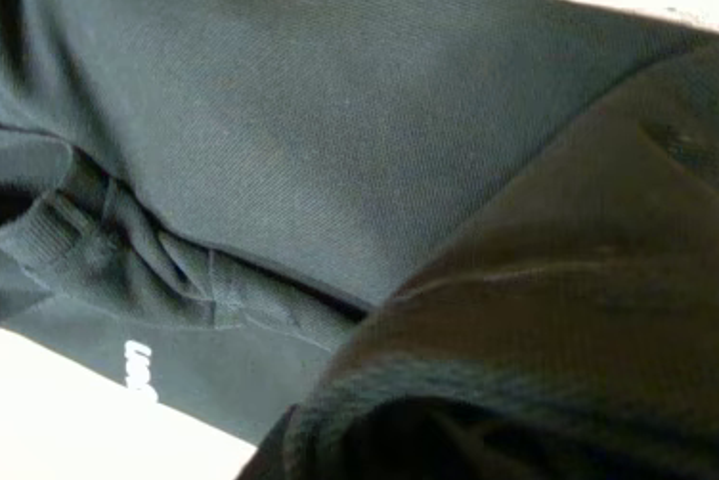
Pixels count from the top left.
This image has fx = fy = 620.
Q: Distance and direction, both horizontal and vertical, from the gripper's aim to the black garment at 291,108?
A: Left: 1.8 cm, up: 2.7 cm.
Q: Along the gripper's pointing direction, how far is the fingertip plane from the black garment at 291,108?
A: Approximately 9.0 cm.
